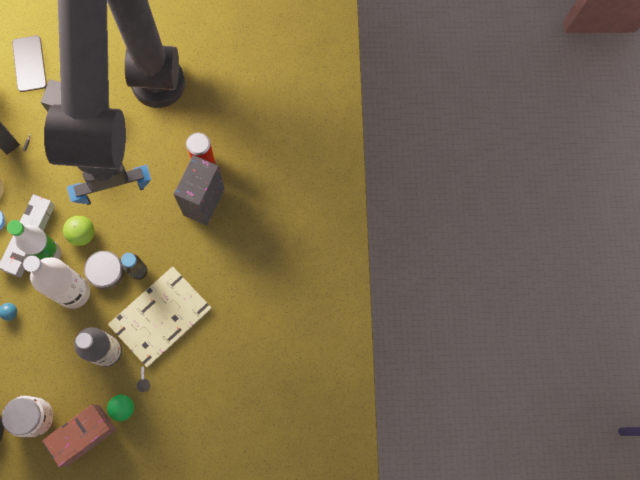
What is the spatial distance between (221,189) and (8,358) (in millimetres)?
607

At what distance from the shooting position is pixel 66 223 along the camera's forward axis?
178.5 centimetres

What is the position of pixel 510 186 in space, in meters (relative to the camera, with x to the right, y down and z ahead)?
(0.680, -0.191, 2.818)

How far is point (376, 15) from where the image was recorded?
9.729 feet

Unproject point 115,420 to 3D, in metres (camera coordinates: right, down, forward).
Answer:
(-0.441, 0.389, 1.703)

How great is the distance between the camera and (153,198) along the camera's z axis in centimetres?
186.3

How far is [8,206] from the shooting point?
6.053ft

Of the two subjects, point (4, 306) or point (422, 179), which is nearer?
point (4, 306)

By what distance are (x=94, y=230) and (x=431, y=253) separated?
1.303 metres

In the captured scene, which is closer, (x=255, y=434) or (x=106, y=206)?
(x=255, y=434)

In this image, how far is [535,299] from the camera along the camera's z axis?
2720 millimetres

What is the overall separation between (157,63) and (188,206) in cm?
33.0

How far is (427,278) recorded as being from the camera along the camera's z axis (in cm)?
272.4

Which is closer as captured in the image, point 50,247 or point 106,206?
point 50,247

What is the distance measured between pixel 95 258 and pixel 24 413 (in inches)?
14.42

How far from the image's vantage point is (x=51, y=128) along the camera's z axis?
4.122 feet

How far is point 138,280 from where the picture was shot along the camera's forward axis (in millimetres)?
1813

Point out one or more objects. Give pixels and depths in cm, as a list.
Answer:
- bottle [57, 281]: 159.7 cm
- box [79, 435]: 165.3 cm
